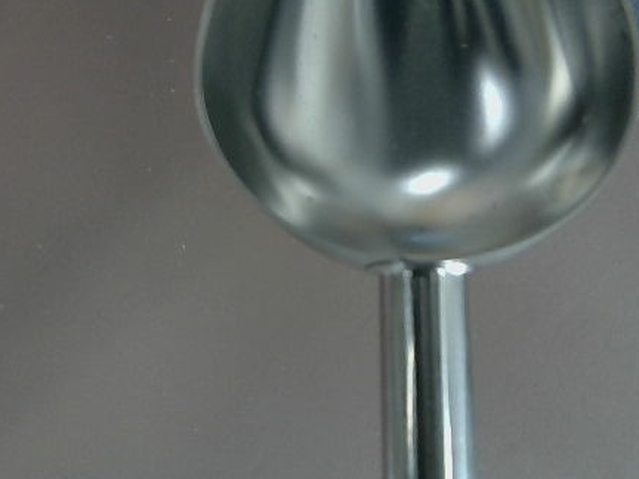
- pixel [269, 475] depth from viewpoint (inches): 15
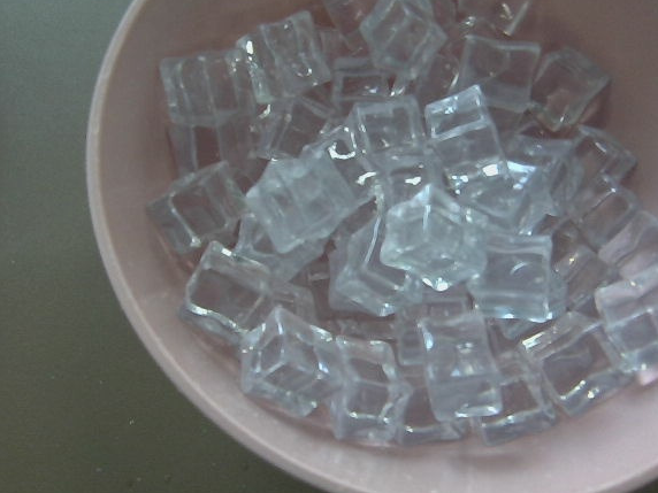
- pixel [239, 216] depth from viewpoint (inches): 8
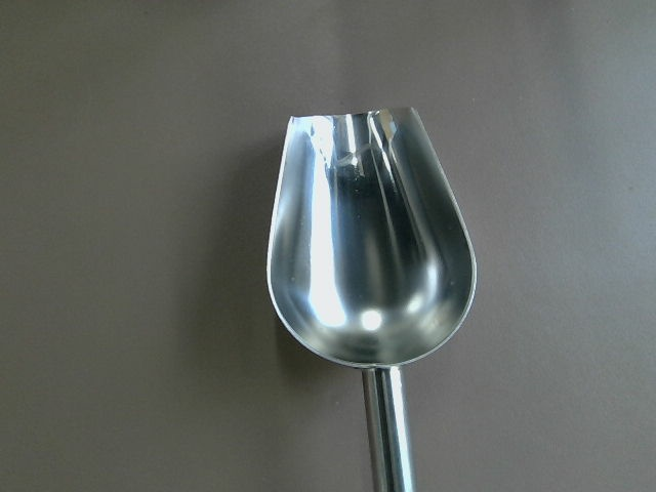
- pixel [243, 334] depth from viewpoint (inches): 10
